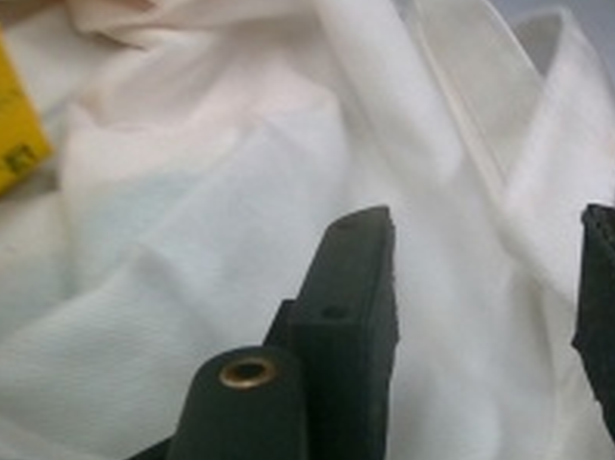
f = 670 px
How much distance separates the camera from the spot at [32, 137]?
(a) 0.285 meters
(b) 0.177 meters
(b) 0.177 meters
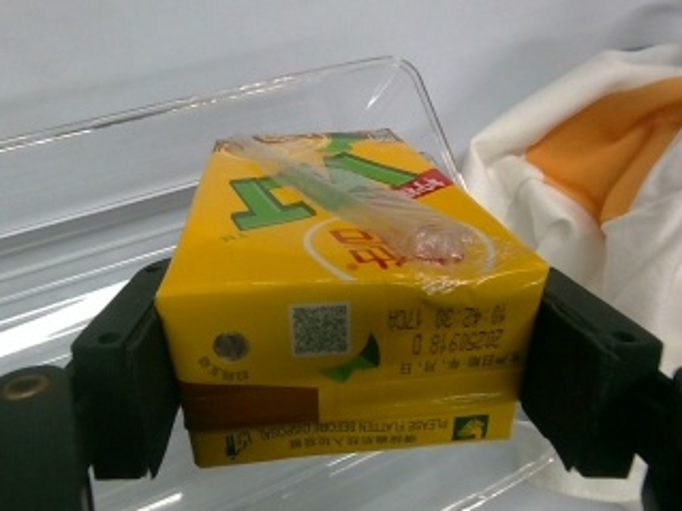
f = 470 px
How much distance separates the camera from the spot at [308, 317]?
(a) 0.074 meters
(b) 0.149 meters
(a) 0.074 meters
